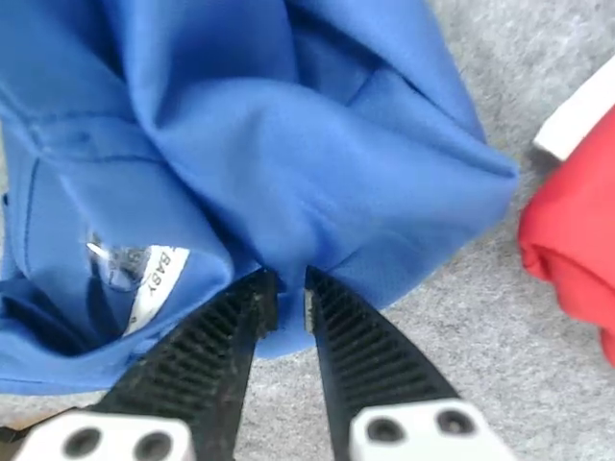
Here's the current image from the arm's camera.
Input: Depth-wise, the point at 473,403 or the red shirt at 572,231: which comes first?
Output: Should be the red shirt at 572,231.
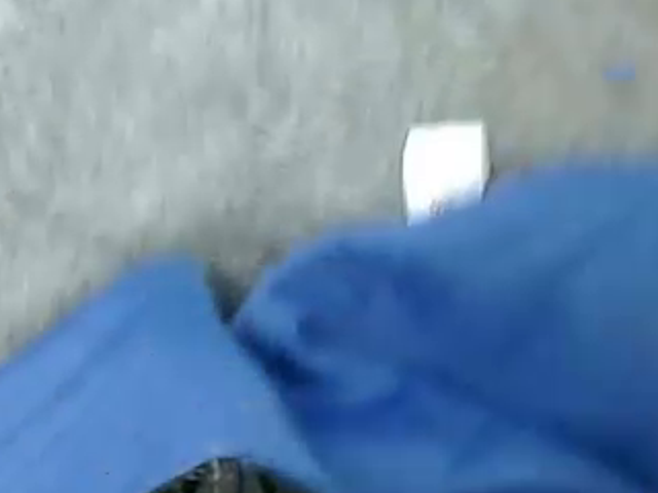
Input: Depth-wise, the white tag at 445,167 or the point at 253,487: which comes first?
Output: Should be the point at 253,487.
